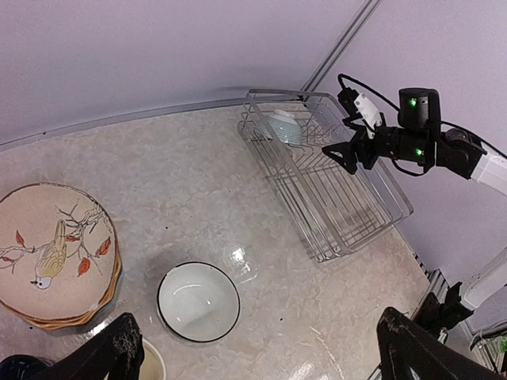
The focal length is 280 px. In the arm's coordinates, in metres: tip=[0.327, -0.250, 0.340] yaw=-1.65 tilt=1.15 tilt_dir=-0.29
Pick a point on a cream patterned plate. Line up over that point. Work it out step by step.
Cream patterned plate: pixel (60, 261)
Where the gripper would land: (158, 356)
Offset right in the picture ≈ -0.153 m
Offset up in the picture ≈ 0.094 m
Picture right, in the arm's axes = (cos(yaw), sin(yaw)) = (cos(-1.65), sin(-1.65)) = (-0.079, -0.997)
Picture up, in the arm's axes = (-sin(yaw), cos(yaw)) = (0.997, -0.079)
Move = offset right × picture right + offset up × picture up = -0.153 × (-0.079, -0.997) + 0.094 × (0.997, -0.079) = (0.106, 0.145) m
Target = tip + move = (0.327, -0.250) + (0.106, 0.145) = (0.433, -0.105) m
Distance to move = √(0.106² + 0.145²) = 0.180 m
Lined up already (within 0.02 m)? 0.180 ≥ 0.02, so no
